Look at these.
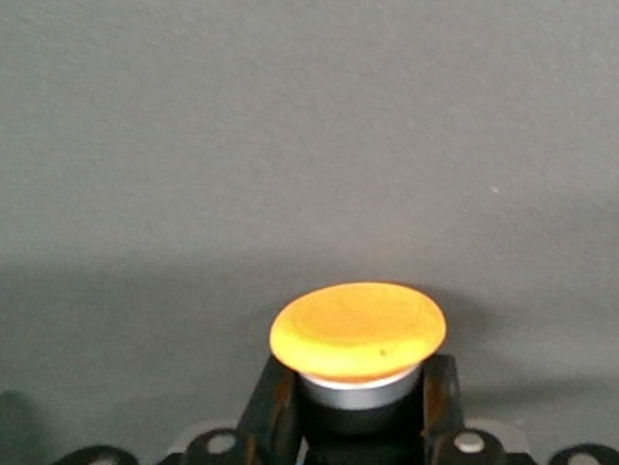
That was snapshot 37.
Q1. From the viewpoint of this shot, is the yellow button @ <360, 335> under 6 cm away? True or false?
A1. False.

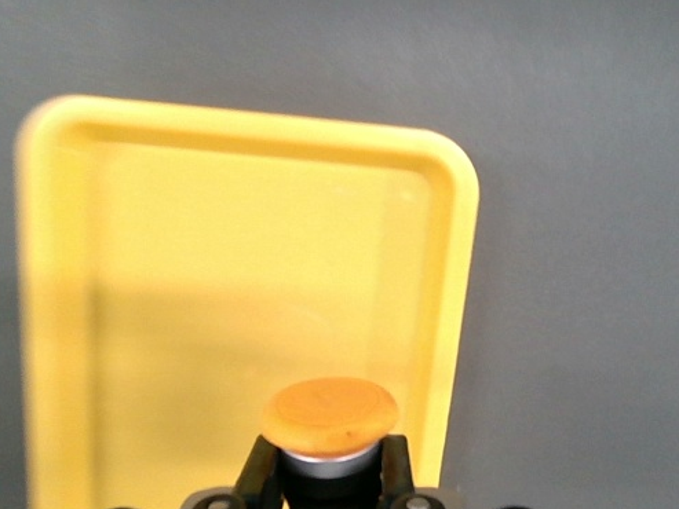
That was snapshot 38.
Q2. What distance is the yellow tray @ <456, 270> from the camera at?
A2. 32.5 cm.

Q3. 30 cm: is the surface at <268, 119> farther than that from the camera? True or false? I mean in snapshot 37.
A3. False.

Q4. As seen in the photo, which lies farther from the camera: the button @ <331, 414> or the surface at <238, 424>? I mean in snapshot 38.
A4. The surface at <238, 424>.

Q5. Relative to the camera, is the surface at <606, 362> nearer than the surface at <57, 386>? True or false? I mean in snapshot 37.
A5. True.

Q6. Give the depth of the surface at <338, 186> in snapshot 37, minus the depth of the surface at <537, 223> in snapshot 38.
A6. -17.8 cm.

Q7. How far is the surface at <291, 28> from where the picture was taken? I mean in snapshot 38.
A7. 33.2 cm.

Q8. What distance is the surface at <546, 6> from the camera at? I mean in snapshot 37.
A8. 14.8 cm.

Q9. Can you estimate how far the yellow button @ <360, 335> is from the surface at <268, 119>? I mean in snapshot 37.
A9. 5.8 cm.

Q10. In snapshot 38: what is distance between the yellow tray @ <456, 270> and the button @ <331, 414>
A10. 19.7 cm.

